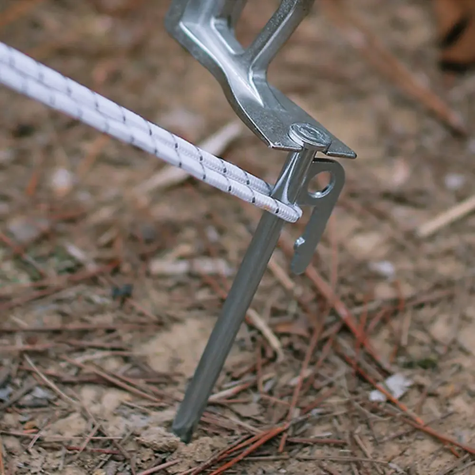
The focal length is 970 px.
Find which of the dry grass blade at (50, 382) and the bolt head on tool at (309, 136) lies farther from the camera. the dry grass blade
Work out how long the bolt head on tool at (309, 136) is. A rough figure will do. 0.02 m
